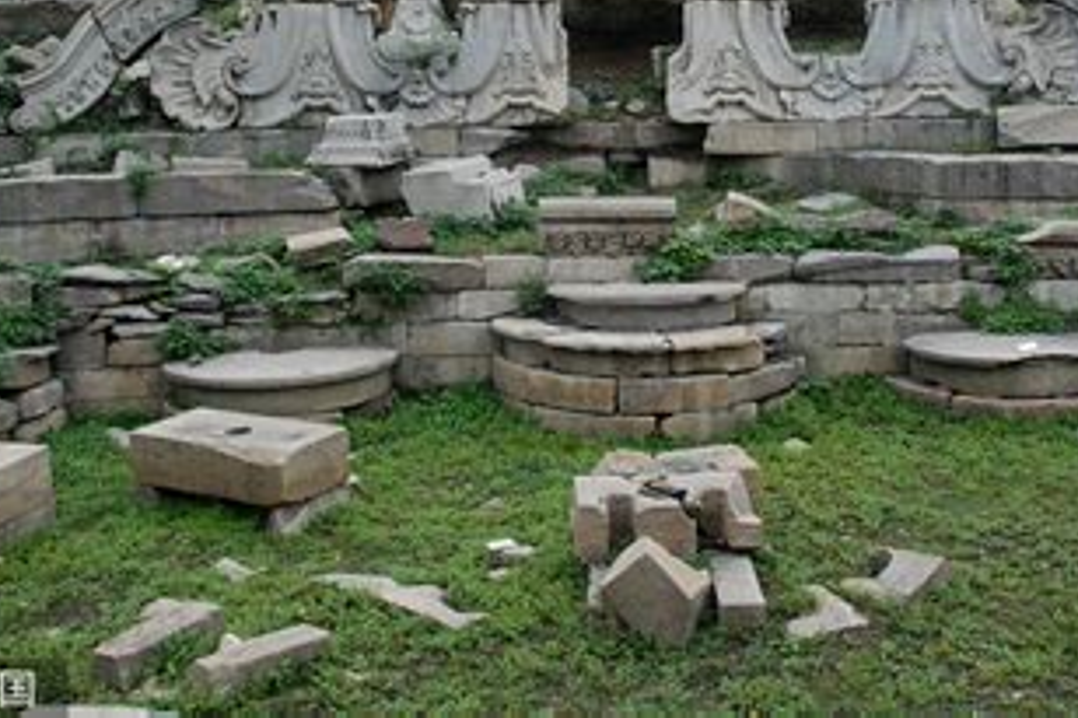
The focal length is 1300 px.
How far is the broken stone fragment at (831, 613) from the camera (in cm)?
445.9
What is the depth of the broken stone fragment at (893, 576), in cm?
477.3
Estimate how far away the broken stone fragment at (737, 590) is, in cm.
443.0
